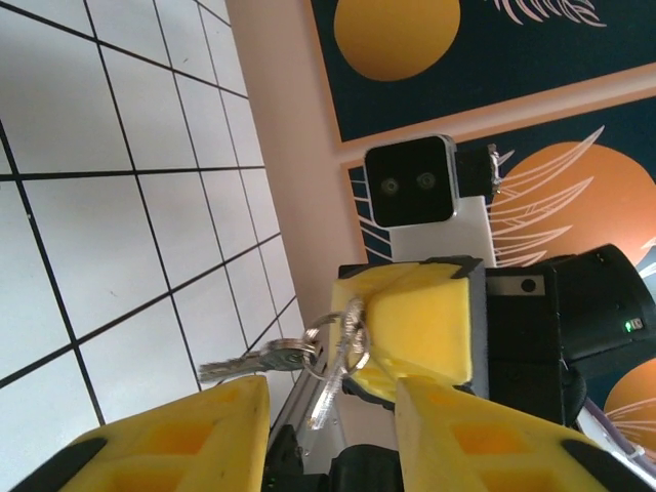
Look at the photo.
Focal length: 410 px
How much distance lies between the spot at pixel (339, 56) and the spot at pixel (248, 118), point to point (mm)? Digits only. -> 171
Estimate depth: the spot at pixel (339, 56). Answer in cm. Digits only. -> 60.6
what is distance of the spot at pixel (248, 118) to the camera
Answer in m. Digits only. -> 0.568
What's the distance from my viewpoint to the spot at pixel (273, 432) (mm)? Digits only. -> 469
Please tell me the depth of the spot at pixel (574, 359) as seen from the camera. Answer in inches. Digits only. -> 9.1
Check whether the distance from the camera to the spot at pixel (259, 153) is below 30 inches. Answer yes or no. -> Yes
